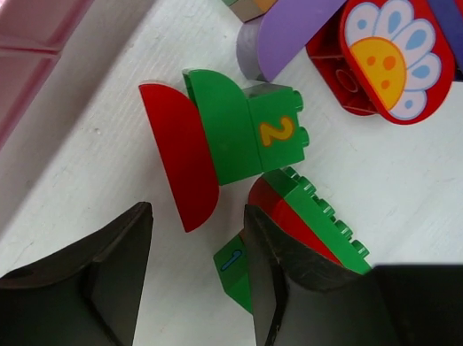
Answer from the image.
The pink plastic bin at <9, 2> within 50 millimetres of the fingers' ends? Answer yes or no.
No.
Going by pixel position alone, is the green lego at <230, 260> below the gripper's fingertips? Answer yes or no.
Yes.
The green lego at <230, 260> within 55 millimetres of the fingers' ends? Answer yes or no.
Yes.
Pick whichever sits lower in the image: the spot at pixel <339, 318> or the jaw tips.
The spot at pixel <339, 318>.
